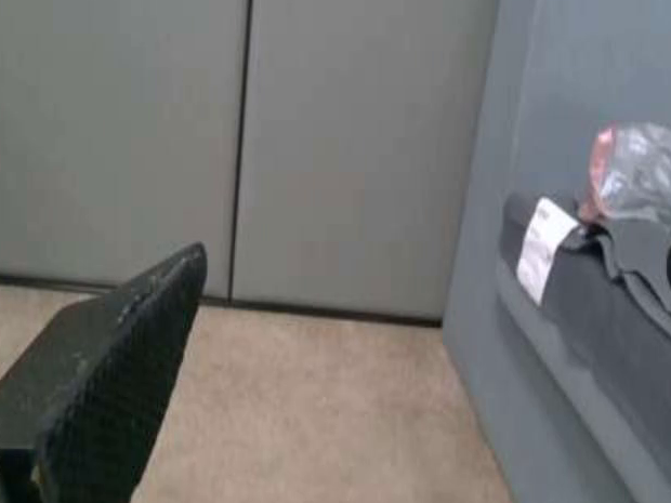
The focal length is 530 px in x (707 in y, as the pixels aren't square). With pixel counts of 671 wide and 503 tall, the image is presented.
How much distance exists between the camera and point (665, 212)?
0.642 m

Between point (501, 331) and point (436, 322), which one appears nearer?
point (501, 331)

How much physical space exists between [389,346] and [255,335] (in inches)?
9.50

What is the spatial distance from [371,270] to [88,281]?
1.586 feet

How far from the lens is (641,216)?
62.7 centimetres

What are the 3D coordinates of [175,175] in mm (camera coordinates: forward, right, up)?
(887, -259, 92)

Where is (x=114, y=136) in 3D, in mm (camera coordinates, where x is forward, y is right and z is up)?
(859, -345, 135)

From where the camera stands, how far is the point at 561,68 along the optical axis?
2.539 feet

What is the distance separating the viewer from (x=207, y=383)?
0.783 meters

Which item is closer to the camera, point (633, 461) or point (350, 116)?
point (633, 461)

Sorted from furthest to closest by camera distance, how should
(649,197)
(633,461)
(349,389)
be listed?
(349,389), (649,197), (633,461)

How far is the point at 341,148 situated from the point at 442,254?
0.810ft

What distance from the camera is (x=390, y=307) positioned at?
100.2cm

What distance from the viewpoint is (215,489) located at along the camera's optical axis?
62.8cm

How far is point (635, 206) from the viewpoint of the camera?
24.96 inches

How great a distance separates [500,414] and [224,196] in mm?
520

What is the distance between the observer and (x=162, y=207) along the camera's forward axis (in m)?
0.899

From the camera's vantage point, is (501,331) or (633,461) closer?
(633,461)

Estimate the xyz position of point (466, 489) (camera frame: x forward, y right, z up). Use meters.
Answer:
(0.712, 0.182, -0.249)

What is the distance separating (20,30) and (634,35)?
92.6cm

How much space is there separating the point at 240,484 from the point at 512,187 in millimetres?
506

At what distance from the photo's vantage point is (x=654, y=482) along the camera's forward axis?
479mm

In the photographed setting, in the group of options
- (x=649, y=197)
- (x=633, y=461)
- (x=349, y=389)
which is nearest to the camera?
(x=633, y=461)
